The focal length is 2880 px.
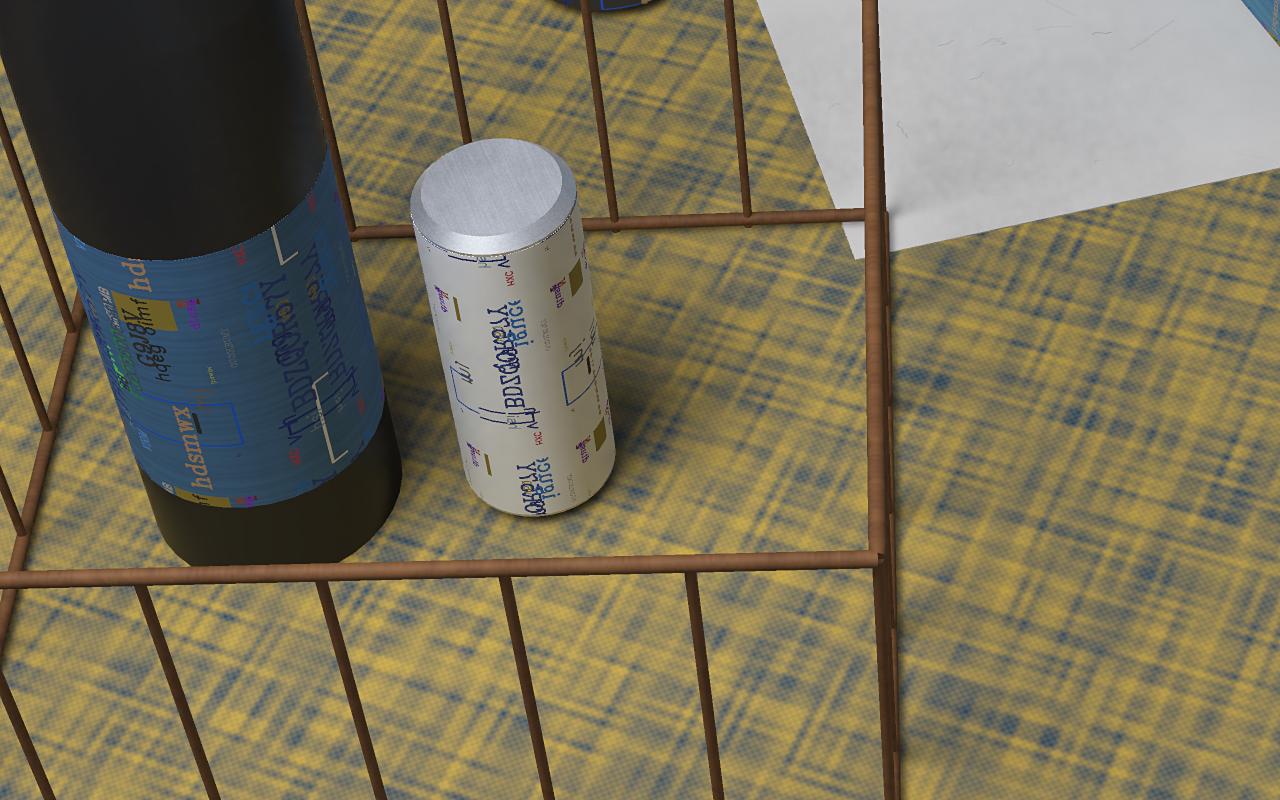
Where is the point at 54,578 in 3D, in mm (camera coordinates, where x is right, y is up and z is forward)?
(-158, -48, 778)

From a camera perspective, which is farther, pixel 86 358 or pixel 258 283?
pixel 86 358

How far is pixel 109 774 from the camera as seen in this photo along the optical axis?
0.933m

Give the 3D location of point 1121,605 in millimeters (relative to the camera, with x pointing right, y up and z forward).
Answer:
(158, -67, 942)

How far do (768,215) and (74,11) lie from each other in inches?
13.33

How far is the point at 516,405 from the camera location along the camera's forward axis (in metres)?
0.943

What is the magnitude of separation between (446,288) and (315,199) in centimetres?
5.3

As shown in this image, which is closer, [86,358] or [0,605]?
[0,605]

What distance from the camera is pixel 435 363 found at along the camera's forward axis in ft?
3.429

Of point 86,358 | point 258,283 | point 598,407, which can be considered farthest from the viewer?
point 86,358

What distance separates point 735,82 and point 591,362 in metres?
0.134

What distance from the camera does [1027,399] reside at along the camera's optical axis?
1007 millimetres

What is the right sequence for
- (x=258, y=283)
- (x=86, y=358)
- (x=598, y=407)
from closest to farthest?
(x=258, y=283)
(x=598, y=407)
(x=86, y=358)

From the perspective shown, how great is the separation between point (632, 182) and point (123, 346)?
260mm

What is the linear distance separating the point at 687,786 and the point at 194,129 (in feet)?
0.847

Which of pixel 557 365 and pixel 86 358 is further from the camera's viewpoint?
pixel 86 358

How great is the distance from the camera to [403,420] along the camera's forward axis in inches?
40.45

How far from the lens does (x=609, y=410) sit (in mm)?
986

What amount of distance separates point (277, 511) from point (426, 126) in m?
0.232

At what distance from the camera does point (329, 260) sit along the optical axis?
0.907 meters

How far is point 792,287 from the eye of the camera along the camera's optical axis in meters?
1.055

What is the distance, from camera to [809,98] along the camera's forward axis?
1.123 metres

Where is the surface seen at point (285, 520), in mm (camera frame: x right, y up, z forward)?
(-118, -40, 960)
